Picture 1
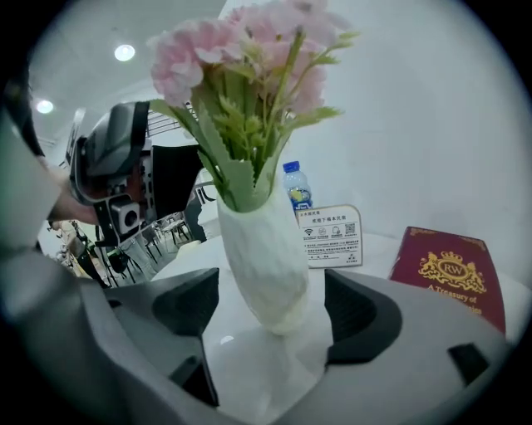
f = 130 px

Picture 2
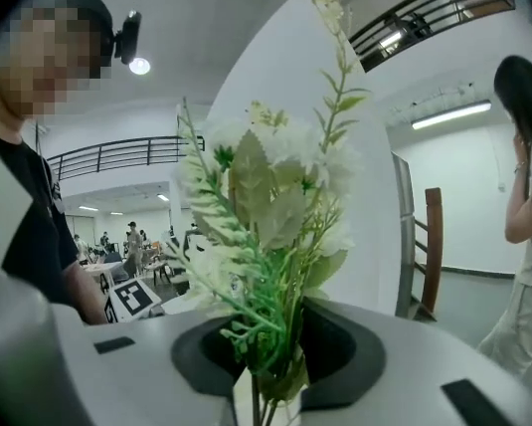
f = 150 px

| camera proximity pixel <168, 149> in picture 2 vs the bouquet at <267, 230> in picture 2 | The bouquet at <267, 230> in picture 2. |
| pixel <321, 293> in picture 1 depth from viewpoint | 17.7 centimetres. |
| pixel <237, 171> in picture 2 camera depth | 9.6 centimetres. |
